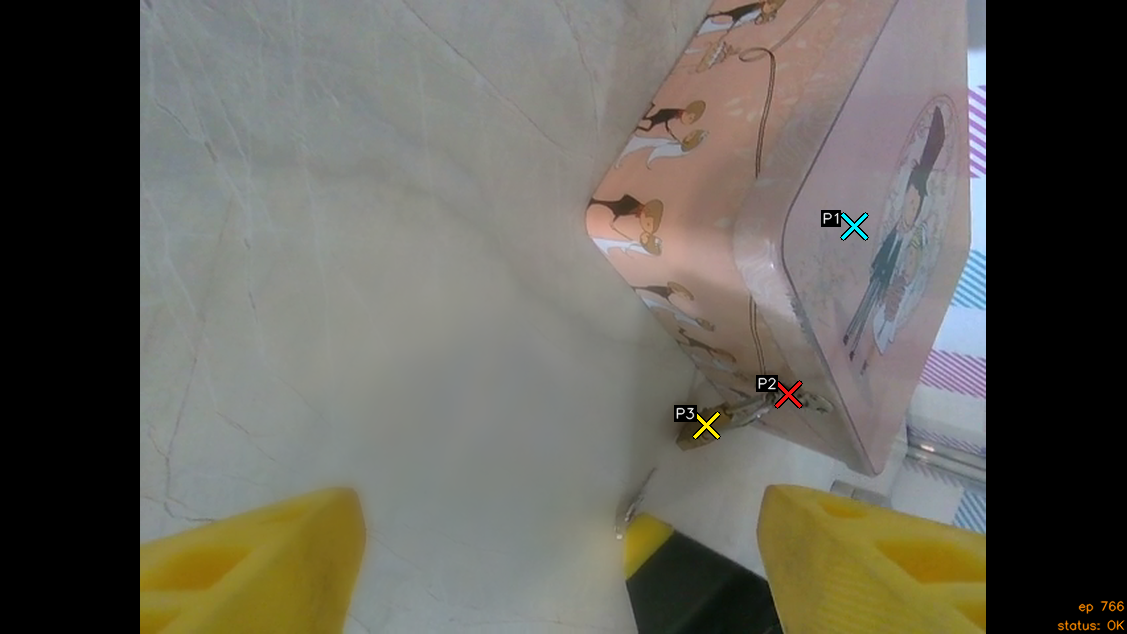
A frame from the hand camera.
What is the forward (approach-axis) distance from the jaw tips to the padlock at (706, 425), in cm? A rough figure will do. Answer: Looks like 17 centimeters.
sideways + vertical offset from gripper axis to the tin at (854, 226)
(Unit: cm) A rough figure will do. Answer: It needs 11 centimeters to the right and 2 centimeters up.
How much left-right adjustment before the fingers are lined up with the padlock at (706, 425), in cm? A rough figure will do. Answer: Should be 8 centimeters to the right.
